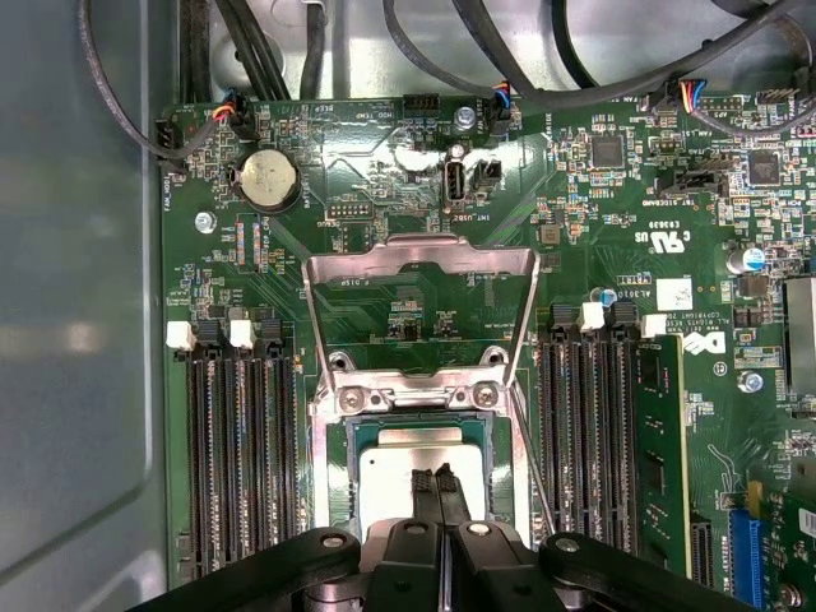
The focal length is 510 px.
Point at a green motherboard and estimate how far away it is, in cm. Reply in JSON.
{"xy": [653, 385], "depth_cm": 16.3}
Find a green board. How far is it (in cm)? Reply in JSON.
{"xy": [602, 228], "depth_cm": 18.3}
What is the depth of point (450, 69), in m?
0.198
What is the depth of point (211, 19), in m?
0.198
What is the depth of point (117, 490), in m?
0.151
